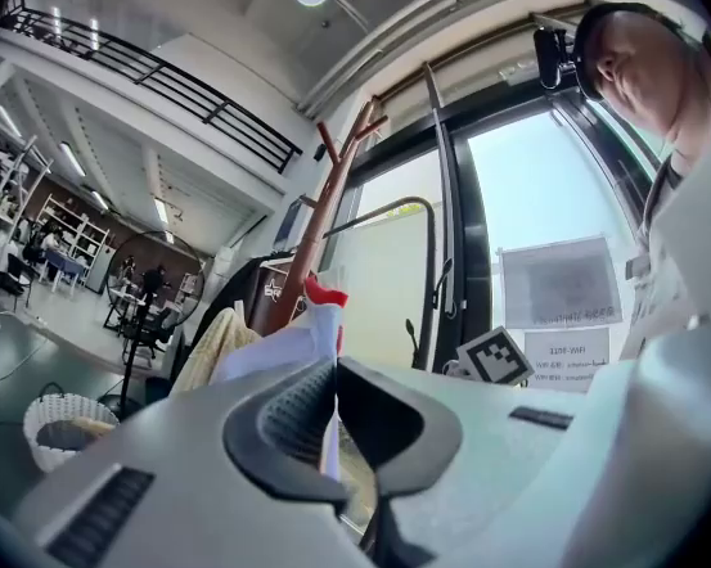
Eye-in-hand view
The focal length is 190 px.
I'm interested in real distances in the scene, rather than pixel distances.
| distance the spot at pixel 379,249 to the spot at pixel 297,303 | 38.7 inches |
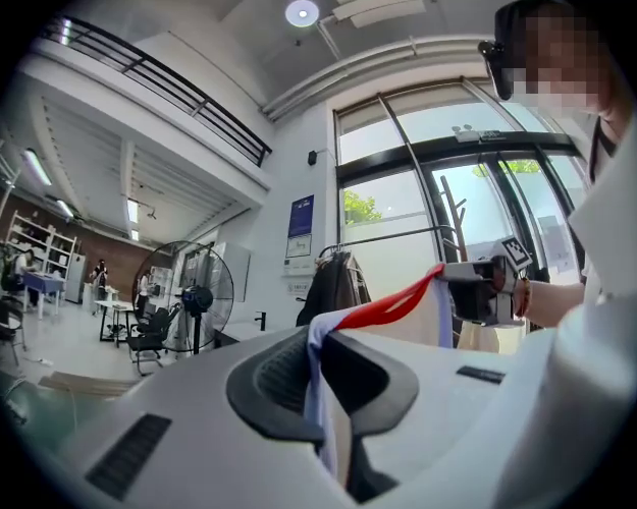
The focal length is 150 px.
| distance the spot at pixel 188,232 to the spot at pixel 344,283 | 183.2 inches |
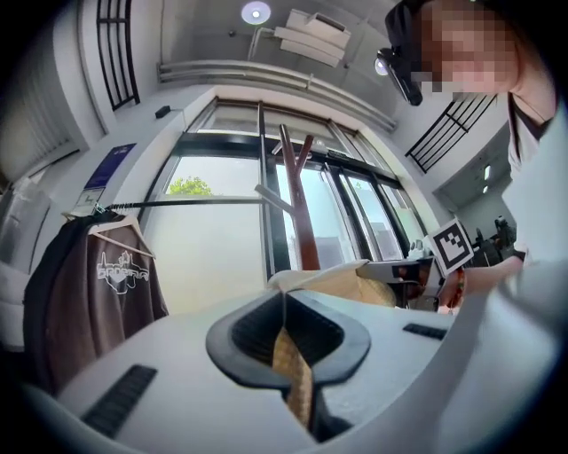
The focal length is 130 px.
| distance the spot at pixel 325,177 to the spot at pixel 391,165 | 81.4 inches |
